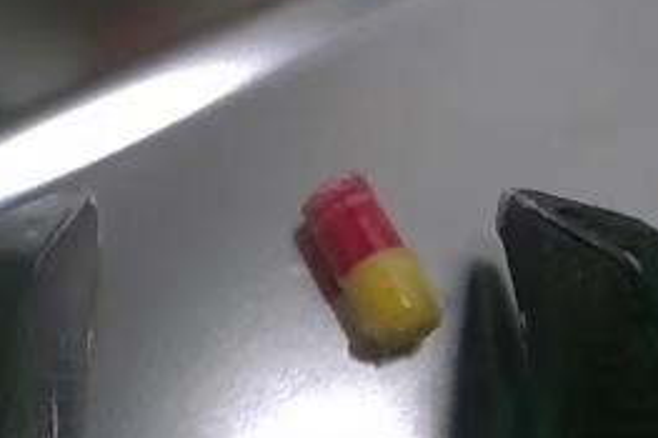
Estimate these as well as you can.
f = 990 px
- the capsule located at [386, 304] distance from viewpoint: 3.9 in
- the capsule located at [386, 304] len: 0.8 in
